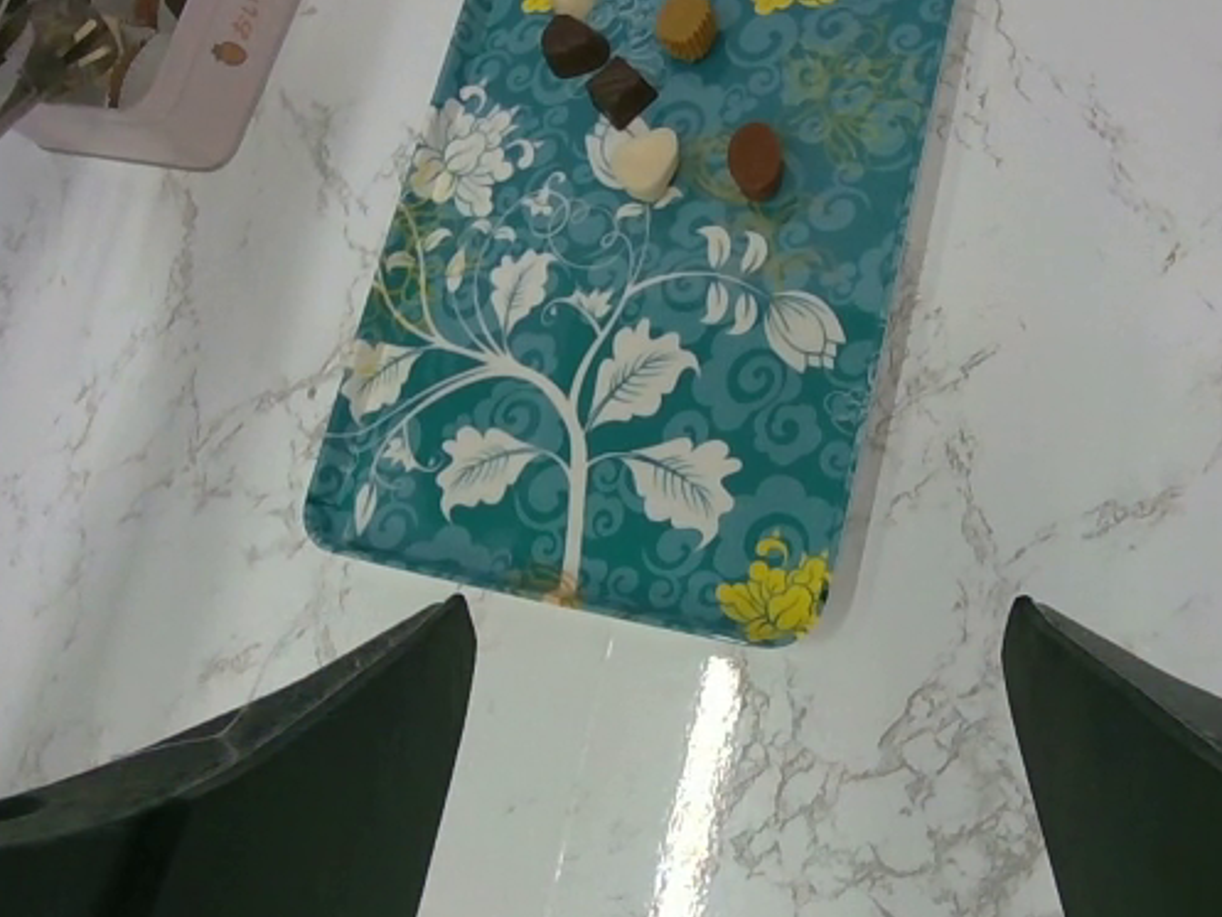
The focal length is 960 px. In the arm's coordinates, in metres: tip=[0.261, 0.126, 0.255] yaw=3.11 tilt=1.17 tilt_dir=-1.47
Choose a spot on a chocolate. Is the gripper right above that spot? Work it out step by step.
Chocolate: pixel (571, 47)
Going straight down, the gripper lands at: (930, 717)
Offset right in the picture ≈ -0.156 m
Offset up in the picture ≈ 0.331 m
Picture right, in the arm's axes = (cos(yaw), sin(yaw)) = (cos(3.11), sin(3.11)) = (-1.000, 0.032)
Picture up, in the arm's axes = (-sin(yaw), cos(yaw)) = (-0.032, -1.000)
Move = offset right × picture right + offset up × picture up = -0.156 × (-1.000, 0.032) + 0.331 × (-0.032, -1.000) = (0.145, -0.336) m
New position = tip + move = (0.261, 0.126) + (0.145, -0.336) = (0.406, -0.210) m
Length of the move = √(0.145² + (-0.336)²) = 0.366 m
Lined up (within 0.02 m)? 0.366 ≥ 0.02, so no
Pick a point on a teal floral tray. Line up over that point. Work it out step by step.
Teal floral tray: pixel (606, 394)
Going straight down, the gripper lands at: (930, 717)
Offset right in the picture ≈ -0.138 m
Offset up in the picture ≈ 0.148 m
Picture right, in the arm's axes = (cos(yaw), sin(yaw)) = (cos(3.11), sin(3.11)) = (-1.000, 0.032)
Picture up, in the arm's axes = (-sin(yaw), cos(yaw)) = (-0.032, -1.000)
Move = offset right × picture right + offset up × picture up = -0.138 × (-1.000, 0.032) + 0.148 × (-0.032, -1.000) = (0.133, -0.152) m
New position = tip + move = (0.261, 0.126) + (0.133, -0.152) = (0.394, -0.026) m
Length of the move = √(0.133² + (-0.152)²) = 0.202 m
Lined up before moving (within 0.02 m)? 0.202 ≥ 0.02, so no
